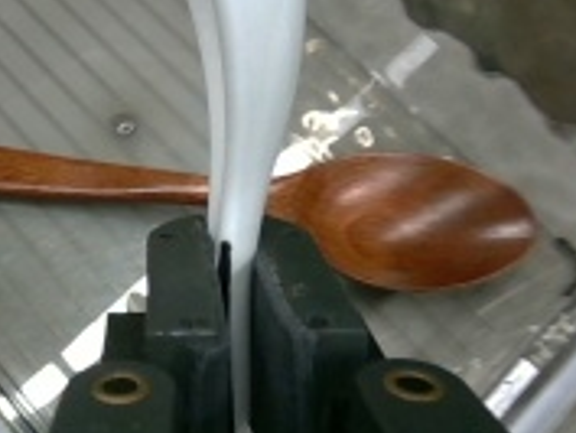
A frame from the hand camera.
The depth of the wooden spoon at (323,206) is 19.4 centimeters.
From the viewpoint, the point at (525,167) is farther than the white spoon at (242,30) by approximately 15.1 centimeters.
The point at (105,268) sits 19.7 centimeters from the camera.
